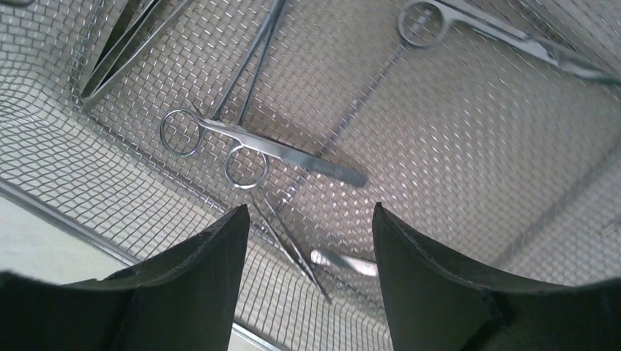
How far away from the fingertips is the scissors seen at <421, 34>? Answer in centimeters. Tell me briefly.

Around 12.1 cm to the scissors seen at <421, 34>.

